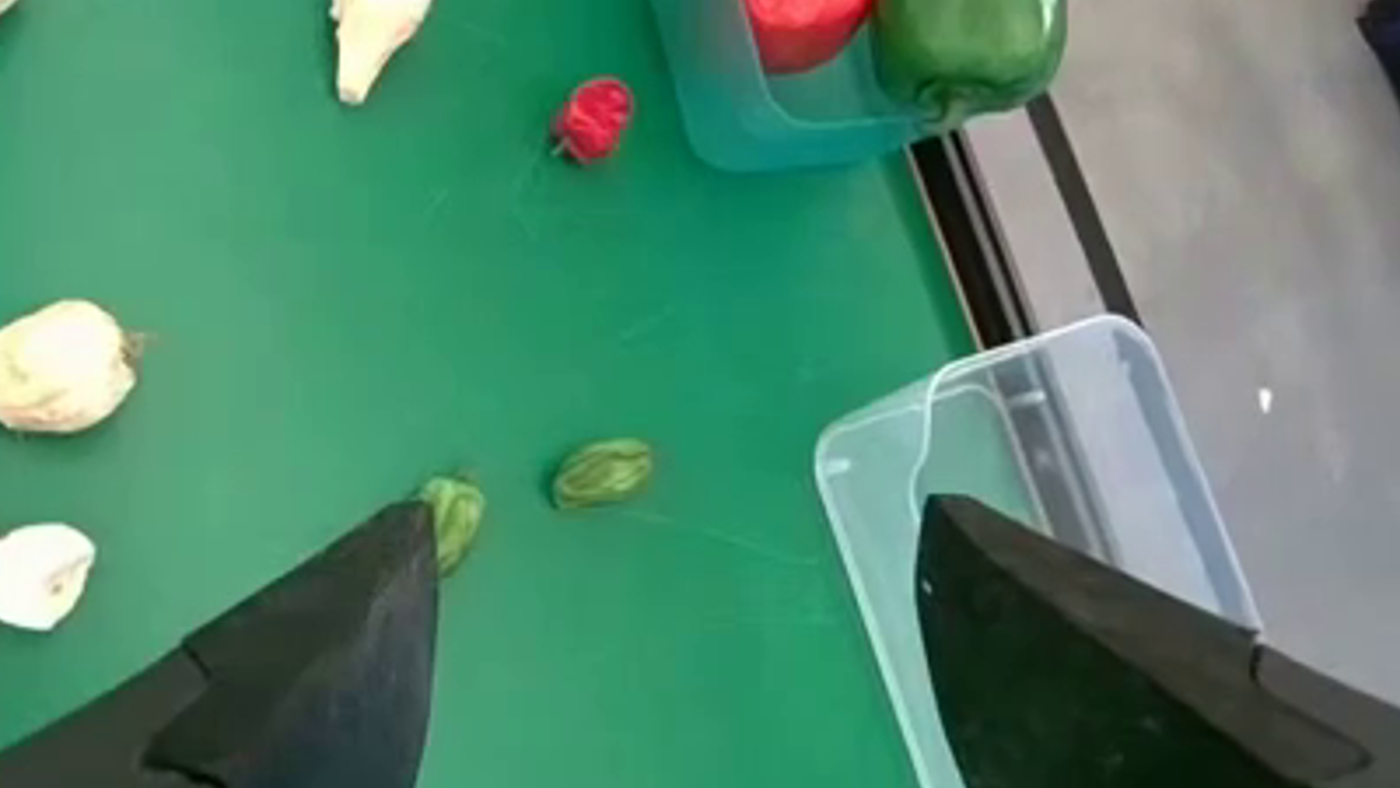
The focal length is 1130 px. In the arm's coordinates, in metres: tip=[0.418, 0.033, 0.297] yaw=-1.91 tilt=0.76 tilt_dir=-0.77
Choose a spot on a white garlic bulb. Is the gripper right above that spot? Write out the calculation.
White garlic bulb: pixel (40, 379)
Spot straight below the gripper: (263, 679)
Offset right in the image ≈ -0.078 m
Offset up in the image ≈ 0.085 m
Image right, in the arm's axes = (cos(yaw), sin(yaw)) = (cos(-1.91), sin(-1.91)) = (-0.333, -0.943)
Image up, in the arm's axes = (-sin(yaw), cos(yaw)) = (0.943, -0.333)
Move = offset right · image right + offset up · image up = -0.078 · (-0.333, -0.943) + 0.085 · (0.943, -0.333) = (0.106, 0.045) m
Target = tip + move = (0.418, 0.033) + (0.106, 0.045) = (0.524, 0.078) m
Length of the move = √(0.106² + 0.045²) = 0.115 m
Lined up (within 0.02 m)? 0.115 ≥ 0.02, so no
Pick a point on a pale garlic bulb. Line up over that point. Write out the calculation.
Pale garlic bulb: pixel (29, 565)
Spot straight below the gripper: (263, 679)
Offset right in the image ≈ -0.074 m
Offset up in the image ≈ 0.030 m
Image right, in the arm's axes = (cos(yaw), sin(yaw)) = (cos(-1.91), sin(-1.91)) = (-0.333, -0.943)
Image up, in the arm's axes = (-sin(yaw), cos(yaw)) = (0.943, -0.333)
Move = offset right · image right + offset up · image up = -0.074 · (-0.333, -0.943) + 0.030 · (0.943, -0.333) = (0.053, 0.060) m
Target = tip + move = (0.418, 0.033) + (0.053, 0.060) = (0.471, 0.093) m
Length of the move = √(0.053² + 0.060²) = 0.080 m
Lined up before moving (within 0.02 m)? 0.080 ≥ 0.02, so no
